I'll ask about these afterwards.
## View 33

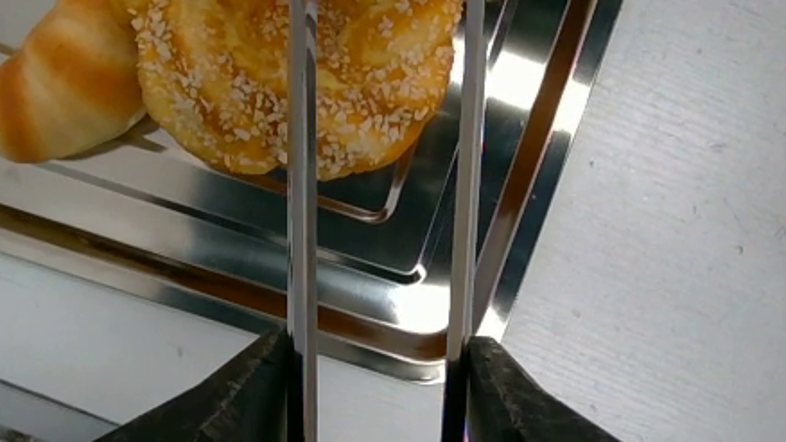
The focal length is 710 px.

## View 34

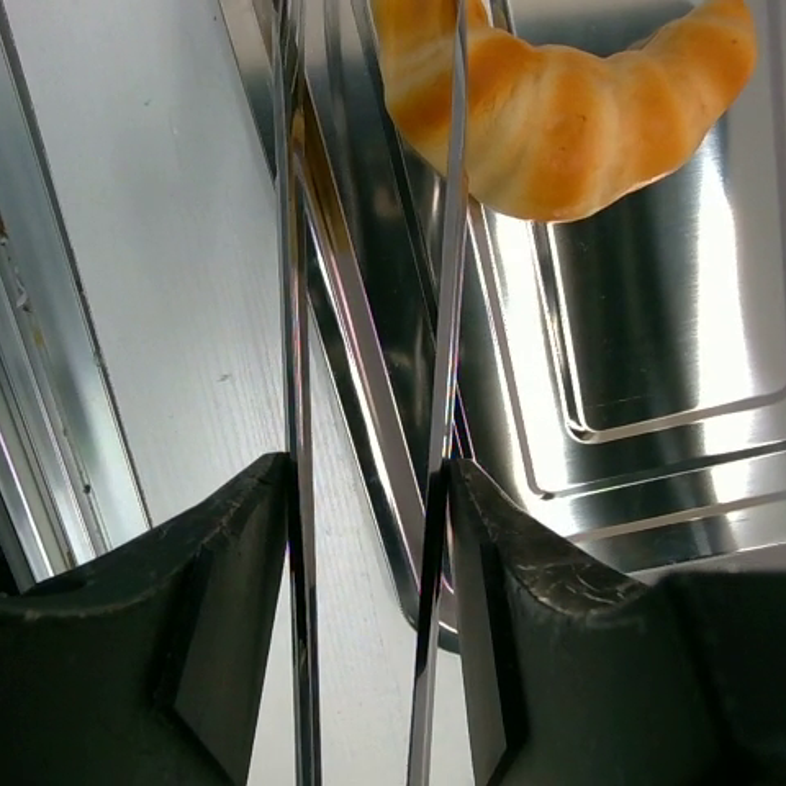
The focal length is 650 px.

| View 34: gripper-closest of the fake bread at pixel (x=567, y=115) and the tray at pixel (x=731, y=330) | The fake bread |
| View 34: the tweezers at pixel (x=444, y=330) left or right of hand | Right |
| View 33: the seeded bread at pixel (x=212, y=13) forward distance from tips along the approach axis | 13.5 cm |
